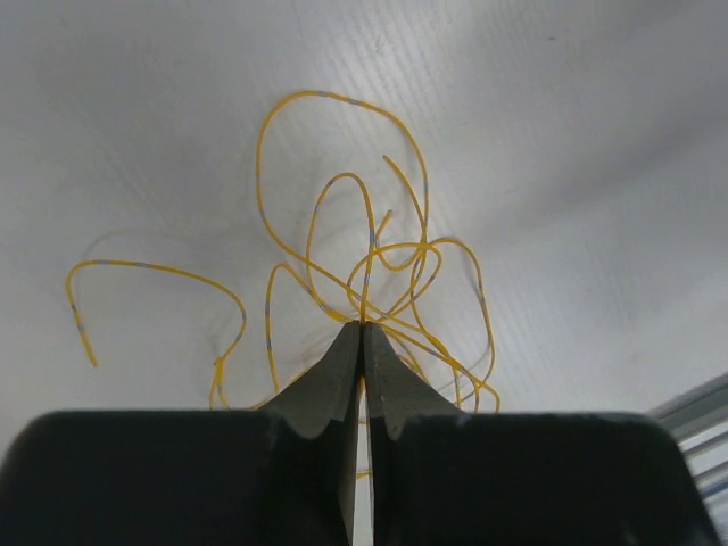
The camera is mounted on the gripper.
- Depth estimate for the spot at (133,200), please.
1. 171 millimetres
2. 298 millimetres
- 1.
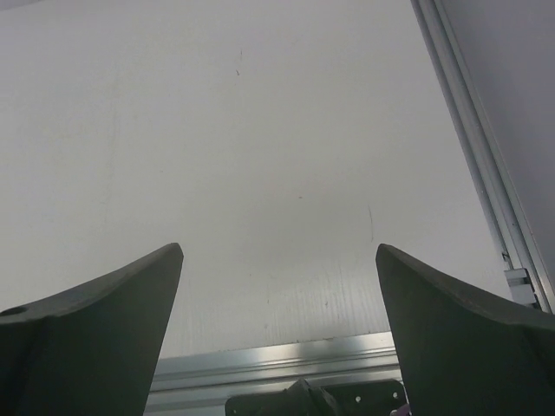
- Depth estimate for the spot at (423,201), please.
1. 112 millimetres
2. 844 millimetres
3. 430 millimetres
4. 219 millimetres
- 3.
